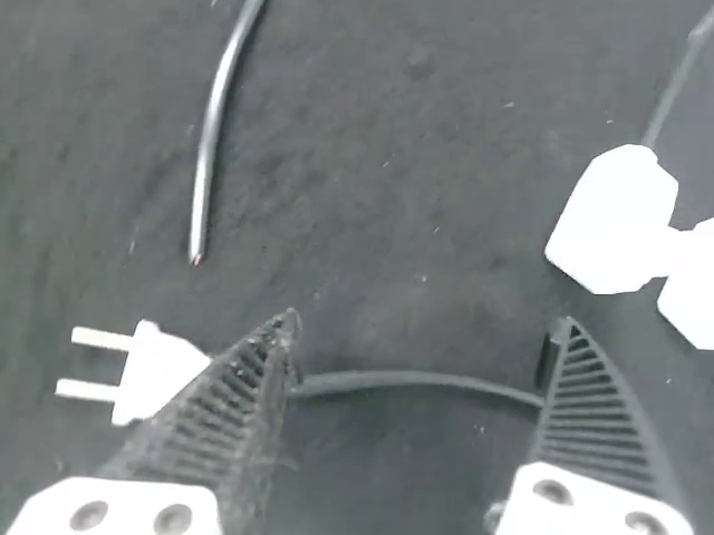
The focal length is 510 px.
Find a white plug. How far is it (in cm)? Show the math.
Location: (164, 362)
Edge pixels: (113, 401), (152, 324)
Size in the image = sqrt((152 - 113)**2 + (401 - 324)**2) = 86 px
Physical size ~ 2.2 cm
Distance = focal length * physical size / size in the image = 510 * 2.2 / 86 = 13.0 cm
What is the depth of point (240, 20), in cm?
15.8
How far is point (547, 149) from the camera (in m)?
0.190
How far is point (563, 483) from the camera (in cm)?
7.6
